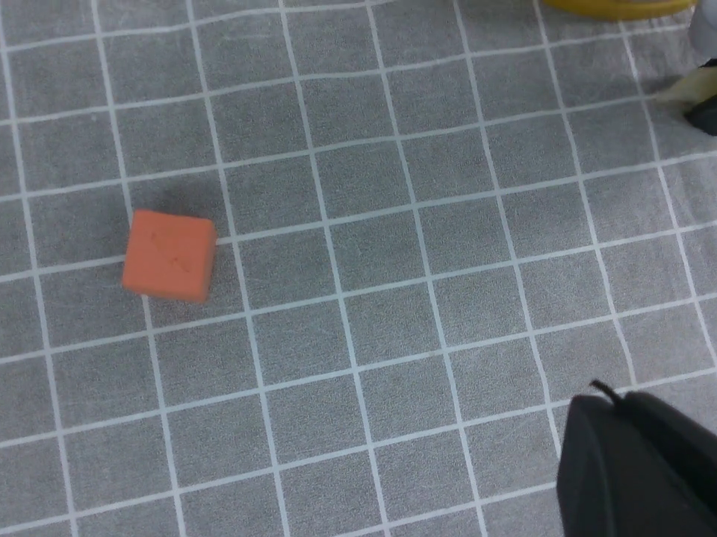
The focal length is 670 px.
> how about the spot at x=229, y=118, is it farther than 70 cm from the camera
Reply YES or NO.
NO
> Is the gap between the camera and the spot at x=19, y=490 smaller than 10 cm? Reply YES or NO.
NO
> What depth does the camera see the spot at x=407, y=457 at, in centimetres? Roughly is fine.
35 cm
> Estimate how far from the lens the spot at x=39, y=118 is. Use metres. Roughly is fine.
0.35 m
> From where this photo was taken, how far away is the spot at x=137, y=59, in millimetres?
359 mm
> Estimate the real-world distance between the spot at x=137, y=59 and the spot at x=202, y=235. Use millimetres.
114 mm
